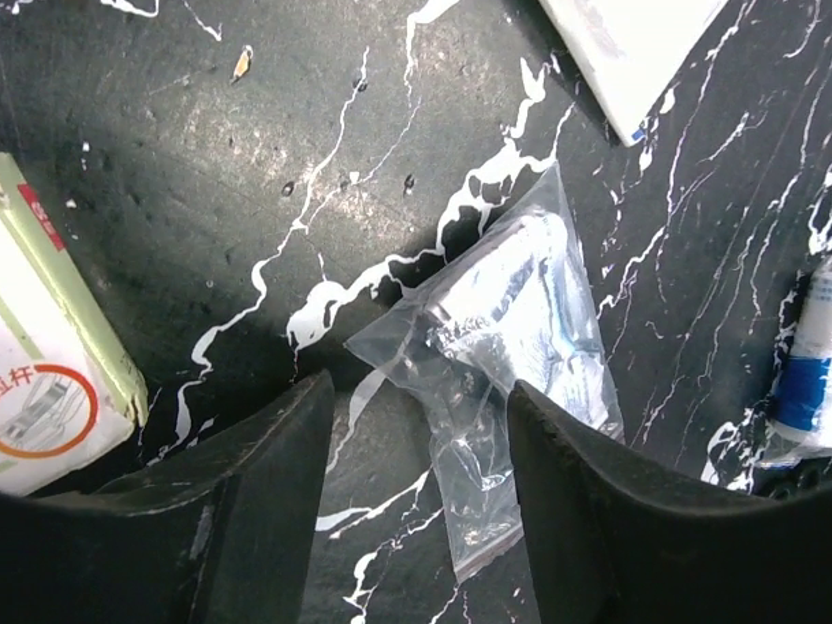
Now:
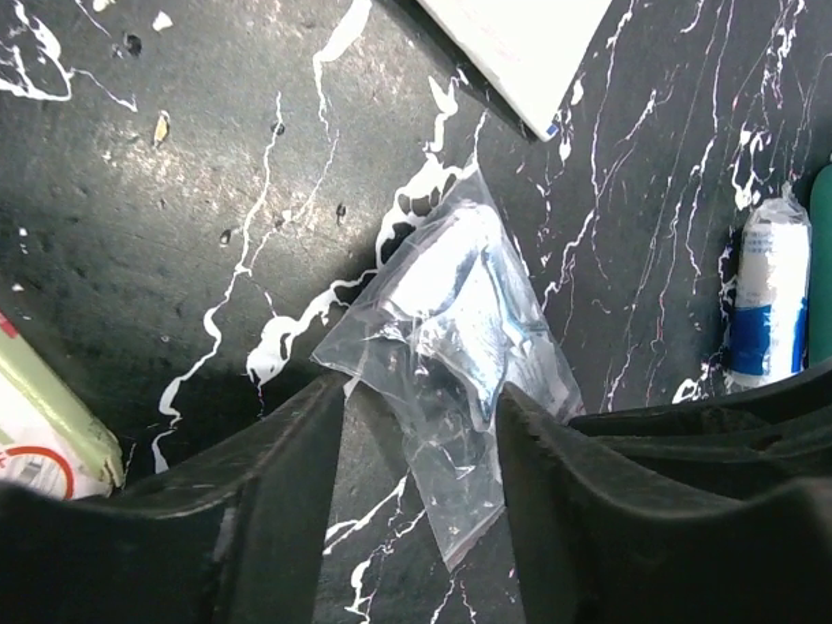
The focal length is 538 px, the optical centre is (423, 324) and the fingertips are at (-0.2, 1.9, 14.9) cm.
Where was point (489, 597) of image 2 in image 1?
[490, 613]
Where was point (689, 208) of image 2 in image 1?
[760, 243]
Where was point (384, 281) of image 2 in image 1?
[437, 281]
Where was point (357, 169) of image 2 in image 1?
[432, 142]
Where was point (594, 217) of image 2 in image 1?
[663, 236]
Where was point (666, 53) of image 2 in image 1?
[765, 76]
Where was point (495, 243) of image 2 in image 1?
[557, 256]
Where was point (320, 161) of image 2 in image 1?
[397, 127]
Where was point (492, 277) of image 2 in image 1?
[548, 290]
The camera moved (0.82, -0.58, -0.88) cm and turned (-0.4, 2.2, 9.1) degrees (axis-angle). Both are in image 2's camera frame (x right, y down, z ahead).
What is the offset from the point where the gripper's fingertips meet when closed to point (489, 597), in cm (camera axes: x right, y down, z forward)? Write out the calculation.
Same point in image 1: (490, 613)
Lens distortion: small
Without the rotation = (490, 613) rotated by (0.4, -2.2, -9.1) degrees = (513, 594)
Parallax in x = 513 - 489 = 24 px
Pixels from centre = 513 - 423 = 90 px
Depth = (focal length × move right - pixels from centre × move ahead) / parallax = (538 × 0.82 - 90 × (-0.88)) / 24 = (441.16 - (-79.2)) / 24 = 520.36 / 24 = 21.7 cm
Right of the camera = (x - centre x) × depth / focal length = (489 - 423) × 21.7 / 538 = 2.7 cm
Down from the camera = (y - centre y) × depth / focal length = (597 - 324) × 21.7 / 538 = 11.0 cm
Offset = (right, down, depth) - fingertips = (2.7, 11.0, 21.7) - (-0.2, 1.9, 14.9) = (2.9, 9.1, 6.8) cm
Would the fingertips close on that exact spot? no
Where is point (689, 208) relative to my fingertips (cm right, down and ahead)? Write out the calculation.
Same point in image 1: (760, 243)
Lens distortion: small
Without the rotation = (760, 243) rotated by (0.4, -2.2, -9.1) degrees = (716, 191)
Parallax in x = 716 - 689 = 27 px
Pixels from centre = 716 - 423 = 293 px
Depth = (focal length × move right - pixels from centre × move ahead) / parallax = (538 × 0.82 - 293 × (-0.88)) / 27 = (441.16 - (-257.84)) / 27 = 699 / 27 = 25.9 cm
Right of the camera ≈ 13.0 cm
Down from the camera ≈ -5.7 cm
Offset = (right, down, depth) - fingertips = (13.0, -5.7, 25.9) - (-0.2, 1.9, 14.9) = (13.2, -7.6, 11.0) cm
Would the fingertips close on that exact spot? no
